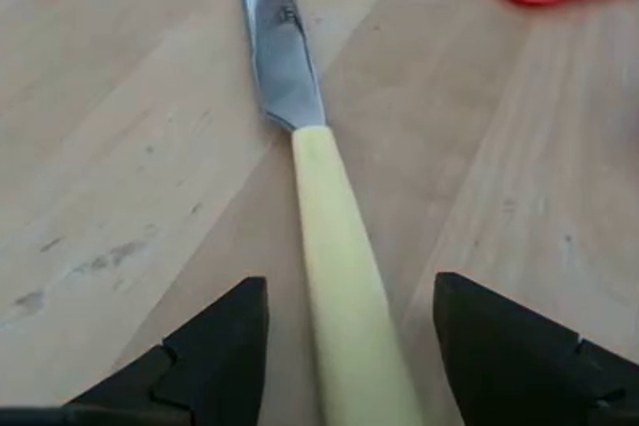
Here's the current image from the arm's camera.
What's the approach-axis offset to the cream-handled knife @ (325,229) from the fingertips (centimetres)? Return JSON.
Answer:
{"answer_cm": 0.8}
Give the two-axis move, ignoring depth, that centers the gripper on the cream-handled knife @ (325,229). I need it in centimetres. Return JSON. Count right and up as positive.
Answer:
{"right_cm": -0.4, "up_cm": 1.1}
